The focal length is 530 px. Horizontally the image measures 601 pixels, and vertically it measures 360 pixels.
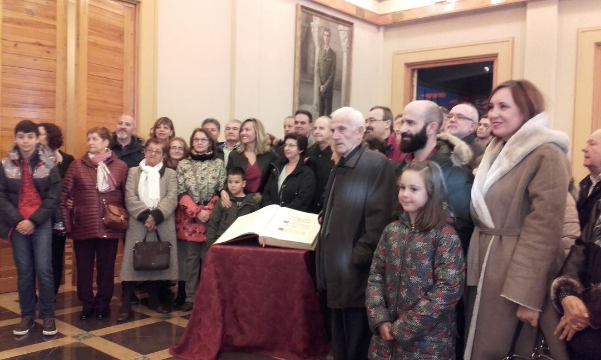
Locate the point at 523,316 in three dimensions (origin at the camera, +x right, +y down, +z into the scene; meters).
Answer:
(0.94, 0.57, 2.20)

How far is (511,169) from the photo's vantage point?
2328 mm

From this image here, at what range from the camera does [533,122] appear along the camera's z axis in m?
2.29

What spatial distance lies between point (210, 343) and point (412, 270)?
5.59 feet

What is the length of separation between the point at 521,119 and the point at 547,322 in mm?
881

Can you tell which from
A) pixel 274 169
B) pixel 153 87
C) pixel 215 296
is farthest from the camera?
pixel 153 87

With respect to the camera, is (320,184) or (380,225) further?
(320,184)

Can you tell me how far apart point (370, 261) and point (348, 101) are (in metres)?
6.26

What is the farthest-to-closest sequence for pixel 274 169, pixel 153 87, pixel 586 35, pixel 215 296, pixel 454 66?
pixel 454 66
pixel 586 35
pixel 153 87
pixel 274 169
pixel 215 296

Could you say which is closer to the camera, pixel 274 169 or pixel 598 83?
pixel 274 169

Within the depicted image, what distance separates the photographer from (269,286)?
342 cm

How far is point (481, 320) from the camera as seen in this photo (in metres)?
2.33

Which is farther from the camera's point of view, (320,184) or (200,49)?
(200,49)

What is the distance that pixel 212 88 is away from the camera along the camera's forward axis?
22.2ft

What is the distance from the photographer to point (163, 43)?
6.20m

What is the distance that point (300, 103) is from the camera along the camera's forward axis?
26.0ft

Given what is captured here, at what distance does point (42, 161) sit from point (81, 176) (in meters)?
0.41

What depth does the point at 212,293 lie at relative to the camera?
348 cm

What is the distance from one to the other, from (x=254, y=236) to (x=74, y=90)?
317 cm

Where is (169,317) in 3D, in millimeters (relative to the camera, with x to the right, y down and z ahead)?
(-1137, 1195, 4562)

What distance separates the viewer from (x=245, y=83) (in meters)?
7.05

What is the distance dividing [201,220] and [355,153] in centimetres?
209

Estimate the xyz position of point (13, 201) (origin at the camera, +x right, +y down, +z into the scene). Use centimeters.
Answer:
(-217, 16, 398)
